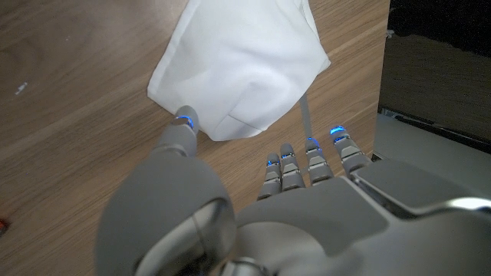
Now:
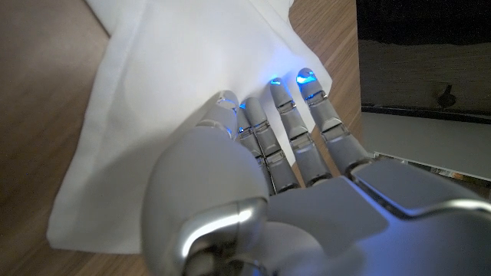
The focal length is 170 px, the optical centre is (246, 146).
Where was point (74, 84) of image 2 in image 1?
[170, 17]
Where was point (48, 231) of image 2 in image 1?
[146, 86]
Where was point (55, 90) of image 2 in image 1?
[163, 18]
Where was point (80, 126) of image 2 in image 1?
[168, 39]
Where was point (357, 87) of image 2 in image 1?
[377, 79]
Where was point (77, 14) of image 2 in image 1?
out of view
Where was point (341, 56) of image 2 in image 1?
[361, 44]
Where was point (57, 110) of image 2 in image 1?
[161, 28]
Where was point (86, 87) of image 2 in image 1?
[175, 20]
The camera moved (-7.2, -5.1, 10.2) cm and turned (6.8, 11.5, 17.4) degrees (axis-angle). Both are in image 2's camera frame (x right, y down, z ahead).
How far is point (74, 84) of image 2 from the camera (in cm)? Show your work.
Match in image 1: (170, 17)
Lens distortion: small, but non-square pixels can throw off triangulation
Estimated depth ≈ 10.6 cm
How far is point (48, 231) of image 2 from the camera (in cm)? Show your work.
Match in image 1: (146, 86)
Lens distortion: small, but non-square pixels can throw off triangulation
Estimated depth ≈ 11.3 cm
